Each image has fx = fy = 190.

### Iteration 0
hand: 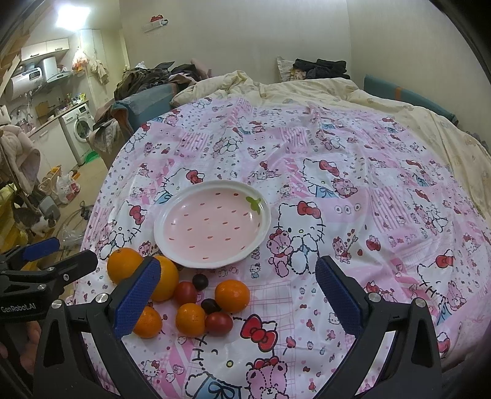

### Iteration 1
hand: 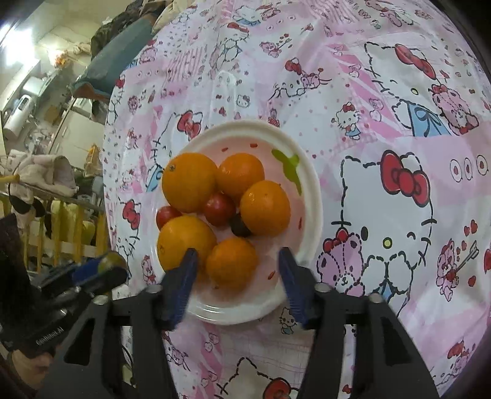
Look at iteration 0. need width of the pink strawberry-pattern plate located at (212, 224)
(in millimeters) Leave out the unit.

195

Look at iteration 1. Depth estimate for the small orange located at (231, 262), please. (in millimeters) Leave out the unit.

134

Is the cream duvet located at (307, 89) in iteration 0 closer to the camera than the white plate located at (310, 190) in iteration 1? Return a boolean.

false

